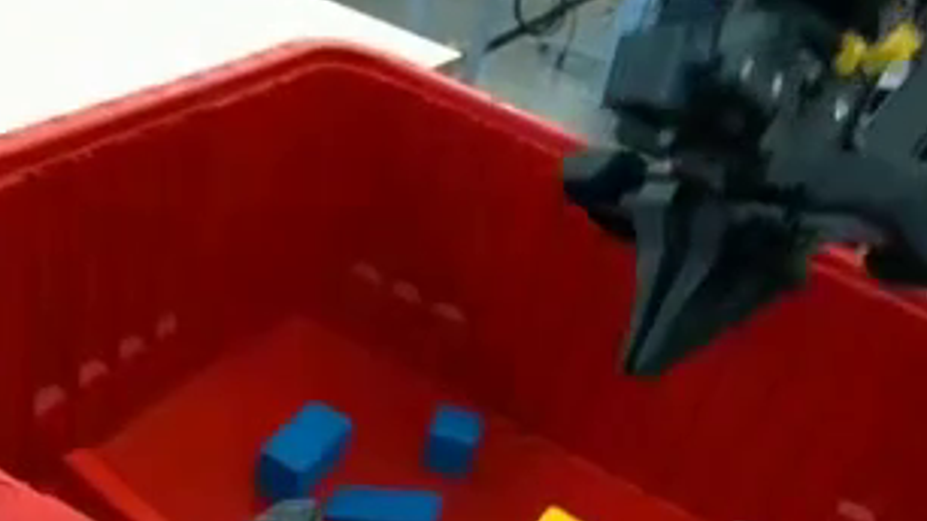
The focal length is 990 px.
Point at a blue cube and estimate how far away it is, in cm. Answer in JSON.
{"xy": [307, 443], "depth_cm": 57.2}
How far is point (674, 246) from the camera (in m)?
0.41
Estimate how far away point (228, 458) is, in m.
0.58
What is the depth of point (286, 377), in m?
0.66
